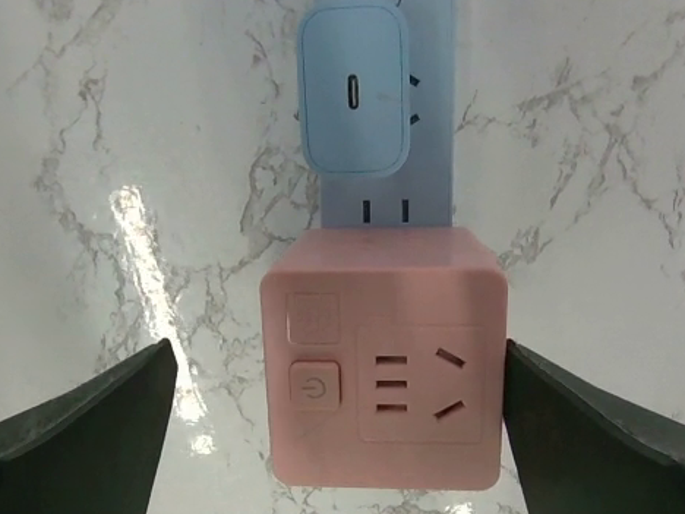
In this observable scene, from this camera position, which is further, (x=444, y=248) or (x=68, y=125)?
(x=68, y=125)

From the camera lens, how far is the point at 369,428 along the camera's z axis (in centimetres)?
14.3

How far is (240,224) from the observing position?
218 millimetres

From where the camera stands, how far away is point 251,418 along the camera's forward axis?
0.234 metres

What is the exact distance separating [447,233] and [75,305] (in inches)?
5.74

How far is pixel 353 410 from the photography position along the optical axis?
14.1 centimetres

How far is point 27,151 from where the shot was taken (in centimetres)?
21.0

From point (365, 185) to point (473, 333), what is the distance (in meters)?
0.069

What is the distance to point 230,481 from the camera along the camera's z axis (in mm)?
240

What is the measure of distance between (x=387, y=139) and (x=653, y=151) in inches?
5.11

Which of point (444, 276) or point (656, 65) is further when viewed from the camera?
point (656, 65)

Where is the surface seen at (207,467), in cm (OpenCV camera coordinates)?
(-5.7, 8.9, 23.8)

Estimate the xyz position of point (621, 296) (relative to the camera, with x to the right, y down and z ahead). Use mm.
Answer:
(112, 16, 230)

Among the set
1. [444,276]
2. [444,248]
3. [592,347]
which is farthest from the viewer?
[592,347]

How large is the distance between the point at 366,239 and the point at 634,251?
12.2 centimetres

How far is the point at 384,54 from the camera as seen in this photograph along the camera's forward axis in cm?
14.2

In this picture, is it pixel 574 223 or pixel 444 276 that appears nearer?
pixel 444 276

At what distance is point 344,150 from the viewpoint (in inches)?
5.75

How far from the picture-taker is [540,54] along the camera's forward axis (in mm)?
210

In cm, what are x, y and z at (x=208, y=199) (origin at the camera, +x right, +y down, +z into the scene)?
(-5.0, -2.1, 21.6)

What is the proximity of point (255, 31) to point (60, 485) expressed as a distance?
16.5cm

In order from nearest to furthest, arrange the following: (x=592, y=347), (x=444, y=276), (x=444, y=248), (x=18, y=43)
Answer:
(x=444, y=276) → (x=444, y=248) → (x=18, y=43) → (x=592, y=347)
